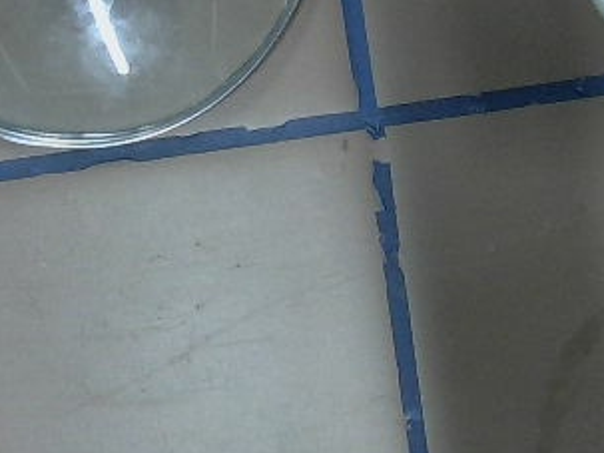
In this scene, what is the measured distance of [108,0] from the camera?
455 mm

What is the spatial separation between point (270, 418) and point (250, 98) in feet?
0.544

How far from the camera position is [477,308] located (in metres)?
0.468

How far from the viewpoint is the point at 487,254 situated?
46.2 cm

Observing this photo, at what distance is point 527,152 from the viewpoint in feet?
1.483

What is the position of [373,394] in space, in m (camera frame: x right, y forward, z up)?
(0.037, 0.480, -0.087)

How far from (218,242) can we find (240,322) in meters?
0.043

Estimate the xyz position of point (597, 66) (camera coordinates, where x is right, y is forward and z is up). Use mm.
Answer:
(144, 442, 78)

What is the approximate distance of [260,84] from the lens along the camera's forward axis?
457mm

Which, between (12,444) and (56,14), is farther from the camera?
(12,444)

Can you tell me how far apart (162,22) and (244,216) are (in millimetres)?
104

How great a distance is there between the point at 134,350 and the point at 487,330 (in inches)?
7.18

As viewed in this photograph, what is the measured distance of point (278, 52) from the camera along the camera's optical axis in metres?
0.453

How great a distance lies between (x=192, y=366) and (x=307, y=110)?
0.145 metres

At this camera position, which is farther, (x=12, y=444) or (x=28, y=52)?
(x=12, y=444)

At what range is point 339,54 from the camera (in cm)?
45.1

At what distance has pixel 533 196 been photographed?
0.456 m

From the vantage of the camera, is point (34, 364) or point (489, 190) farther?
point (34, 364)

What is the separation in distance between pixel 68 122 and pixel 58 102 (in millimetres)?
11

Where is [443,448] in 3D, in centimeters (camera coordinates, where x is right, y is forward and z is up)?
(7.4, 48.2, -11.6)

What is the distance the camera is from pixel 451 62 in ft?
1.468
